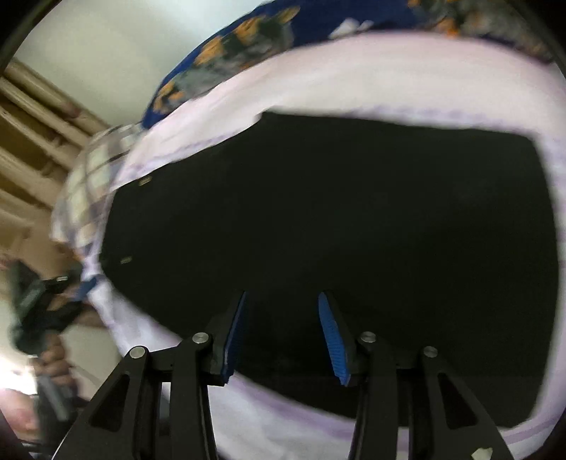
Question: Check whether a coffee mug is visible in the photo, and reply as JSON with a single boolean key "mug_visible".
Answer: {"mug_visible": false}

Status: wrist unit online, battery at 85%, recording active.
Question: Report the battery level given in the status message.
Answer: 85%

Question: Distance, the lilac sheet at (389, 81) to the pants at (318, 230)?
Answer: Roughly 193 mm.

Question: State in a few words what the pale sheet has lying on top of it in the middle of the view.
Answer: a black garment

Question: Can you tell me which is farther away, the surface at (162, 154) or the pants at (318, 230)?
Answer: The surface at (162, 154).

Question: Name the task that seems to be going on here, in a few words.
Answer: folding or handling clothing

